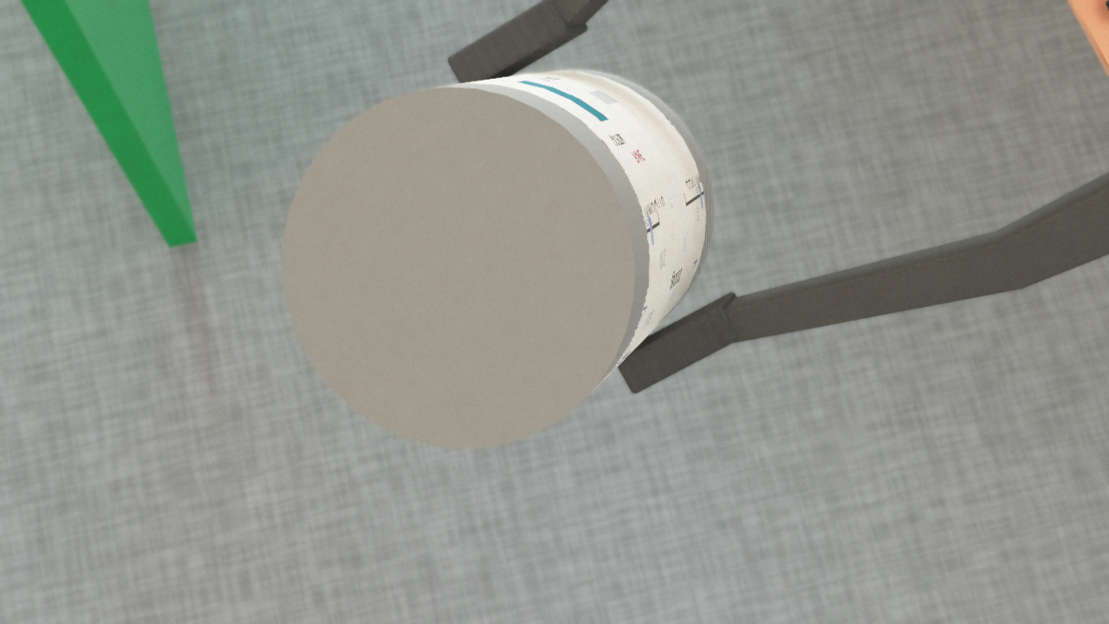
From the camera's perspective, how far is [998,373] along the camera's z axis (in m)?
1.249

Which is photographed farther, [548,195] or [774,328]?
[774,328]

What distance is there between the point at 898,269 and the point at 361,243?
10.8cm

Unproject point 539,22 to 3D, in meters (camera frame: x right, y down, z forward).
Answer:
(-0.003, -0.057, 0.365)

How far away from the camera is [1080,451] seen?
123.4 centimetres

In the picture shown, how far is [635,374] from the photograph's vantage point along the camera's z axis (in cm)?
37.2

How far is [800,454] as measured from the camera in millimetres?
1233

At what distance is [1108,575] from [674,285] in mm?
932

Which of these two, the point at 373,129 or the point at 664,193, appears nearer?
the point at 373,129

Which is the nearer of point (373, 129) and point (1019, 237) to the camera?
point (373, 129)

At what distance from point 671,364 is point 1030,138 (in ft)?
3.244

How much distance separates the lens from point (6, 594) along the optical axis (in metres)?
1.205

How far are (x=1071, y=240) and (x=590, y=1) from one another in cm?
10.3

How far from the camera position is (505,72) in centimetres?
37.7

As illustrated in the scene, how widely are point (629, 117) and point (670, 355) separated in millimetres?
49

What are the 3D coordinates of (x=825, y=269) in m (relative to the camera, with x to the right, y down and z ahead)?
(0.185, -0.029, 1.271)

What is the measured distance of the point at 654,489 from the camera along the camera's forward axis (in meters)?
1.226

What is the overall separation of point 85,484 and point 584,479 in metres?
0.330

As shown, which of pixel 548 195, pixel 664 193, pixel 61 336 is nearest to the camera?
pixel 548 195

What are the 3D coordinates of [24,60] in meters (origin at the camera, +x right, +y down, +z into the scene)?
(-0.376, -0.178, 1.317)

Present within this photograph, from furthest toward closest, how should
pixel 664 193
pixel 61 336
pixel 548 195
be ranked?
pixel 61 336 > pixel 664 193 > pixel 548 195

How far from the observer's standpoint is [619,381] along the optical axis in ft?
4.094

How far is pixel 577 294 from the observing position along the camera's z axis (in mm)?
309
